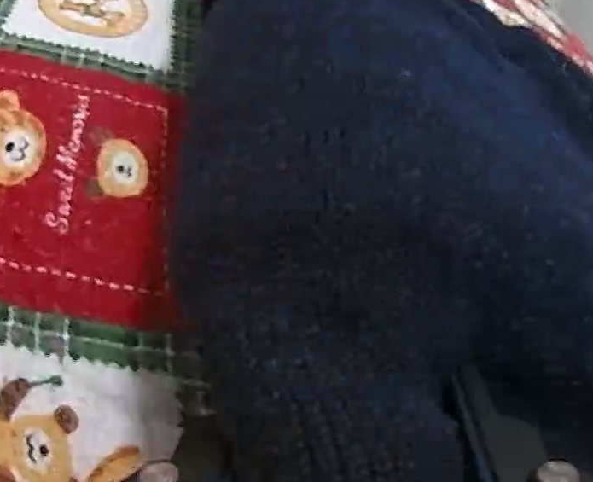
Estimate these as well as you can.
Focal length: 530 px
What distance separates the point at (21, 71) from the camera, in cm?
16.0 cm
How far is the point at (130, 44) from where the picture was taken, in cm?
19.2 cm
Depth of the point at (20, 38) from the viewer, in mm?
169 mm
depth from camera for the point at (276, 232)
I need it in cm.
10.3 cm
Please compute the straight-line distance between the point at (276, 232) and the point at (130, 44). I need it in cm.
13.4 cm
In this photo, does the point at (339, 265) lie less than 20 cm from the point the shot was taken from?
Yes
